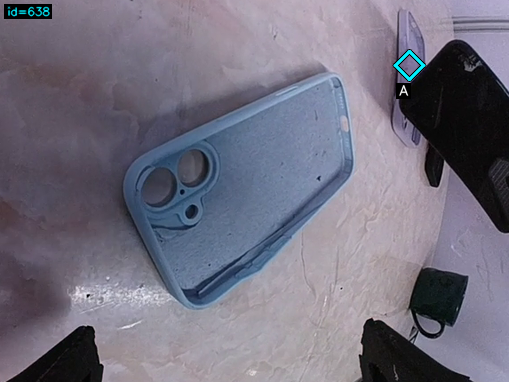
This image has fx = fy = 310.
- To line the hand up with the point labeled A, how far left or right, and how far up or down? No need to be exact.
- right: 20 cm, then up: 8 cm
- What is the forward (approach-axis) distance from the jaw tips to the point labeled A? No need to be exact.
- ~25 cm
